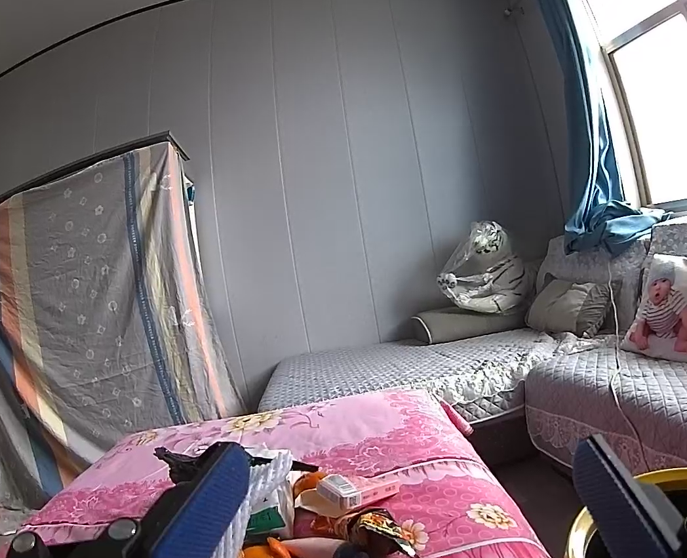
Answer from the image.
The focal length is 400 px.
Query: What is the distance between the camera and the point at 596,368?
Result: Close to 1.03 meters.
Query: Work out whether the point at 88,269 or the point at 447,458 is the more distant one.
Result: The point at 88,269 lies farther out.
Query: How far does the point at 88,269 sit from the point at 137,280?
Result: About 0.28 meters apart.
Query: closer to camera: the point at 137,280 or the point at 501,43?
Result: The point at 137,280, by the look of it.
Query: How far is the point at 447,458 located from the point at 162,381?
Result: I'd say 1.48 meters.
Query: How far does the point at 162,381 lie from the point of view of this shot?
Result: It's about 1.61 meters away.
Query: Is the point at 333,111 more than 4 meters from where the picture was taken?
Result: no
